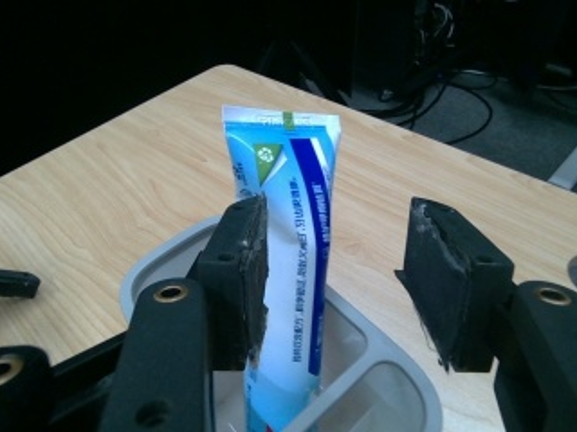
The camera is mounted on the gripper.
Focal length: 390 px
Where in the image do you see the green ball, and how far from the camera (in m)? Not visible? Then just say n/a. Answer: n/a
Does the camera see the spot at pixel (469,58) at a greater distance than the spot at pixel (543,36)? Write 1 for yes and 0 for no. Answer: 1
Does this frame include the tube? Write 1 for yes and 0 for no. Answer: 1
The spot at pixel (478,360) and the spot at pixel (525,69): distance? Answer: 1.531 m
